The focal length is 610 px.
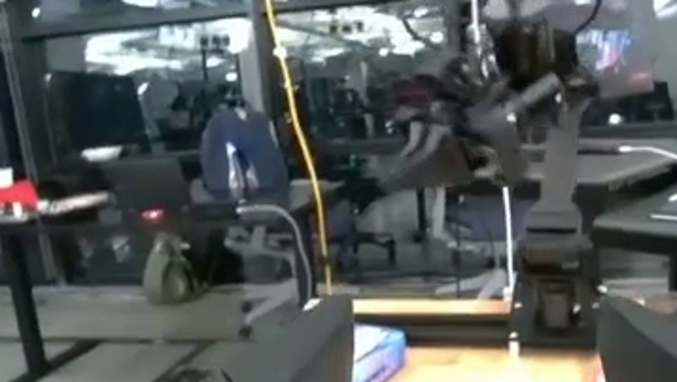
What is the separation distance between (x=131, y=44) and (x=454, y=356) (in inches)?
137.65

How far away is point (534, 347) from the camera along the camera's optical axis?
79.6 centimetres

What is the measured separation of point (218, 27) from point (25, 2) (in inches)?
45.05

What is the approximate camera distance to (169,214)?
2.47 metres

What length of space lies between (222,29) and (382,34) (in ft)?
3.09

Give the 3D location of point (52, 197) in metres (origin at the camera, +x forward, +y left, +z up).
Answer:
(2.867, 1.250, -0.034)

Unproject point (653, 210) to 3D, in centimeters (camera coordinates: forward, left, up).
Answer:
(115.8, -63.1, -3.9)

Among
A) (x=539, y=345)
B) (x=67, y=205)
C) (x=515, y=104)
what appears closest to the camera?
(x=515, y=104)

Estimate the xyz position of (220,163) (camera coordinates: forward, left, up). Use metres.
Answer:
(3.060, 0.559, 0.129)

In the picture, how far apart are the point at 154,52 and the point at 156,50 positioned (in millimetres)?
18

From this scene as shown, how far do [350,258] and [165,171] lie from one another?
144.9 centimetres

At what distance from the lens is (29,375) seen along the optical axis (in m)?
2.96

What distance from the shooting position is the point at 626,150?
1.53 meters

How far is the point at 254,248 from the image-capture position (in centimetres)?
374.1

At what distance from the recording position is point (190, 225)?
2.36 metres

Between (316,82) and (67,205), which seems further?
(316,82)

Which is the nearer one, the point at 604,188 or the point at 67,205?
the point at 604,188

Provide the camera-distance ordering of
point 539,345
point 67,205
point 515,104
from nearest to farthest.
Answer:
point 515,104, point 539,345, point 67,205

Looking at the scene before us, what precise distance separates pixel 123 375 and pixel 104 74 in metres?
1.90

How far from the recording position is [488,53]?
56.7cm

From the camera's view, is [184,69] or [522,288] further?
[184,69]

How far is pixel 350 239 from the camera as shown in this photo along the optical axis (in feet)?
11.91

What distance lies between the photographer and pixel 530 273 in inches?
30.47
